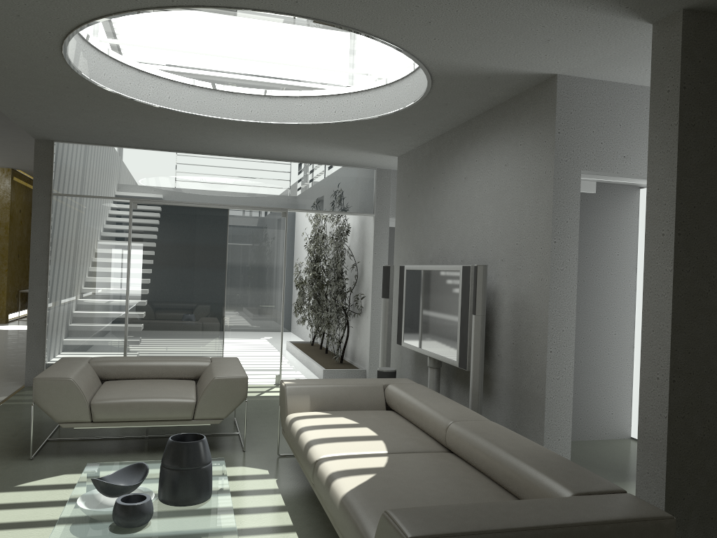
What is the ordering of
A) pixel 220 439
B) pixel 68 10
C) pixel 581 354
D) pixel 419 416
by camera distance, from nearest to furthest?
pixel 68 10 < pixel 419 416 < pixel 581 354 < pixel 220 439

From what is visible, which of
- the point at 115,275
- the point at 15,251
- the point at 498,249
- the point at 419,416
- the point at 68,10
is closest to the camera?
the point at 68,10

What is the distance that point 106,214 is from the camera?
6.98 meters

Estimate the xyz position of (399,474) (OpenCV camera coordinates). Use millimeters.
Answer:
(196, 981, 2965)

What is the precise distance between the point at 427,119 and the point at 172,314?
3756 millimetres

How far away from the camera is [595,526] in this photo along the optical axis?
82.5 inches

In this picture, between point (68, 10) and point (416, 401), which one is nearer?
point (68, 10)

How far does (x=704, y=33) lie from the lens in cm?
299

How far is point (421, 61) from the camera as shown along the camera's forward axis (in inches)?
151

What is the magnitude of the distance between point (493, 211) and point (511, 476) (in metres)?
2.44

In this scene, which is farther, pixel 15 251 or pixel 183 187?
pixel 15 251

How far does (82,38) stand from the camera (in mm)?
4310

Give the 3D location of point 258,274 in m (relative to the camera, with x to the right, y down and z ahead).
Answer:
(-1.19, 0.06, 7.38)

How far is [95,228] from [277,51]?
3.56 metres

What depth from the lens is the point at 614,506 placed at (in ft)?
7.34

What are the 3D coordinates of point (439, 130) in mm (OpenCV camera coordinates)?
(736, -1259, 5651)

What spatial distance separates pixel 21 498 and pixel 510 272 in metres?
3.42

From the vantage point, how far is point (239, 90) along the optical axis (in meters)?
5.50

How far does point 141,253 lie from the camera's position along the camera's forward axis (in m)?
7.04

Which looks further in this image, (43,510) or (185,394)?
(185,394)

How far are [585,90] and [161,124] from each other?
149 inches

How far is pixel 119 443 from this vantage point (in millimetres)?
4786

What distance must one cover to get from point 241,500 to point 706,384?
2.61m
